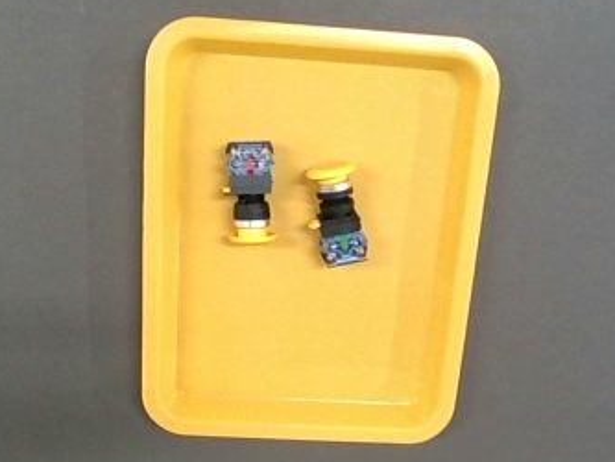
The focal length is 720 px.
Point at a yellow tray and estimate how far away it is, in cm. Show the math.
Location: (268, 342)
Endpoints: (308, 439), (324, 29)
Size in pixels = √((324 − 308)² + (439 − 29)²) = 410 px
Real size ≈ 33.3 cm
Distance from the camera = focal length × real size ÷ size in pixels = 720 × 33.3 ÷ 410 = 58.5 cm
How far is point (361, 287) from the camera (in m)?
0.606
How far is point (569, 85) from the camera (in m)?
0.566
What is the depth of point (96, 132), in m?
0.564
